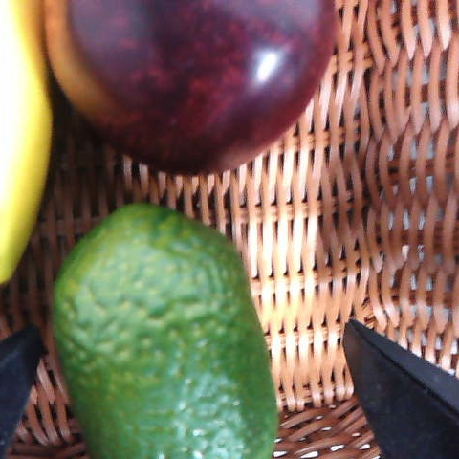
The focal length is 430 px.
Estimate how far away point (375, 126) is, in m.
0.14
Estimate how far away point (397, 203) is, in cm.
14.1
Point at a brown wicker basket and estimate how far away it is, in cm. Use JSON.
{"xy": [361, 217], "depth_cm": 15.3}
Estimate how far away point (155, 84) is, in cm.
8.8
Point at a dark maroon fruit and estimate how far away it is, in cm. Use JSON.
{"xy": [189, 85], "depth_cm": 8.6}
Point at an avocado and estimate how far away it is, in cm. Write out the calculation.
Position in the image: (160, 339)
Edge pixels: (60, 357), (258, 320)
Span in pixels = √((258 − 60)² + (357 − 320)²) = 201 px
True span ≈ 4.6 cm
Depth = focal length × true span / span in pixels = 430 × 4.6 / 201 = 9.8 cm
